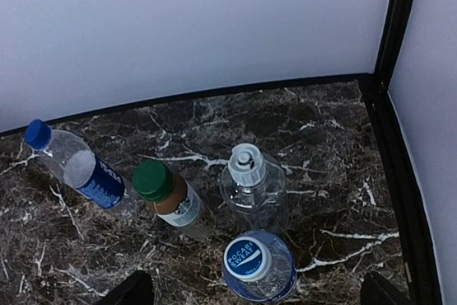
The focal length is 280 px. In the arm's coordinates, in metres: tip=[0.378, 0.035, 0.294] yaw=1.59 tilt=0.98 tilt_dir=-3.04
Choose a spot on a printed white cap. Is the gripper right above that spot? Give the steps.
Printed white cap: pixel (245, 259)
Going straight down, the gripper lands at: (276, 293)
Gap right in the picture ≈ -0.018 m
Gap up in the picture ≈ 0.023 m
Picture right, in the arm's axes = (cos(yaw), sin(yaw)) = (cos(1.59), sin(1.59)) = (-0.019, 1.000)
Picture up, in the arm's axes = (-sin(yaw), cos(yaw)) = (-1.000, -0.019)
Move = gap right × picture right + gap up × picture up = -0.018 × (-0.019, 1.000) + 0.023 × (-1.000, -0.019) = (-0.023, -0.018) m
New position = tip + move = (0.378, 0.035) + (-0.023, -0.018) = (0.355, 0.017) m
Length of the move = √((-0.023)² + (-0.018)²) = 0.029 m
Lined up (within 0.02 m)? 0.029 ≥ 0.02, so no
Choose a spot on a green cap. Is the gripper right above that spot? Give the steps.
Green cap: pixel (153, 180)
Going straight down, the gripper lands at: (276, 293)
Gap right in the picture ≈ -0.117 m
Gap up in the picture ≈ 0.102 m
Picture right, in the arm's axes = (cos(yaw), sin(yaw)) = (cos(1.59), sin(1.59)) = (-0.019, 1.000)
Picture up, in the arm's axes = (-sin(yaw), cos(yaw)) = (-1.000, -0.019)
Move = gap right × picture right + gap up × picture up = -0.117 × (-0.019, 1.000) + 0.102 × (-1.000, -0.019) = (-0.100, -0.119) m
New position = tip + move = (0.378, 0.035) + (-0.100, -0.119) = (0.278, -0.084) m
Length of the move = √((-0.100)² + (-0.119)²) = 0.155 m
Lined up (within 0.02 m)? 0.155 ≥ 0.02, so no
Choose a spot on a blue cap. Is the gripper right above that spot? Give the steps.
Blue cap: pixel (36, 133)
Going straight down, the gripper lands at: (276, 293)
Gap right in the picture ≈ -0.244 m
Gap up in the picture ≈ 0.131 m
Picture right, in the arm's axes = (cos(yaw), sin(yaw)) = (cos(1.59), sin(1.59)) = (-0.019, 1.000)
Picture up, in the arm's axes = (-sin(yaw), cos(yaw)) = (-1.000, -0.019)
Move = gap right × picture right + gap up × picture up = -0.244 × (-0.019, 1.000) + 0.131 × (-1.000, -0.019) = (-0.126, -0.246) m
New position = tip + move = (0.378, 0.035) + (-0.126, -0.246) = (0.252, -0.211) m
Length of the move = √((-0.126)² + (-0.246)²) = 0.276 m
Lined up (within 0.02 m)? 0.276 ≥ 0.02, so no
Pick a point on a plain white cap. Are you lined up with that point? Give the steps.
Plain white cap: pixel (245, 166)
Going straight down, the gripper lands at: (276, 293)
Gap right in the picture ≈ -0.022 m
Gap up in the picture ≈ 0.105 m
Picture right, in the arm's axes = (cos(yaw), sin(yaw)) = (cos(1.59), sin(1.59)) = (-0.019, 1.000)
Picture up, in the arm's axes = (-sin(yaw), cos(yaw)) = (-1.000, -0.019)
Move = gap right × picture right + gap up × picture up = -0.022 × (-0.019, 1.000) + 0.105 × (-1.000, -0.019) = (-0.105, -0.024) m
New position = tip + move = (0.378, 0.035) + (-0.105, -0.024) = (0.273, 0.011) m
Length of the move = √((-0.105)² + (-0.024)²) = 0.108 m
Lined up (within 0.02 m)? 0.108 ≥ 0.02, so no
